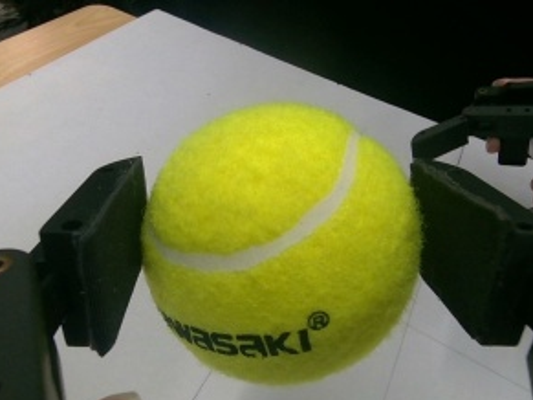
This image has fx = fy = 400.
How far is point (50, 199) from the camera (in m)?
0.283
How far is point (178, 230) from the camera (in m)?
0.071
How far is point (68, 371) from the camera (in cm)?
21.0
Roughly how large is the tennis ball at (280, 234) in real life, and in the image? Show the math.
Actual size ≈ 5.5 cm
Edges: (270, 103), (293, 383)
Apparent size = sqrt((293 - 270)^2 + (383 - 103)^2) = 281 px
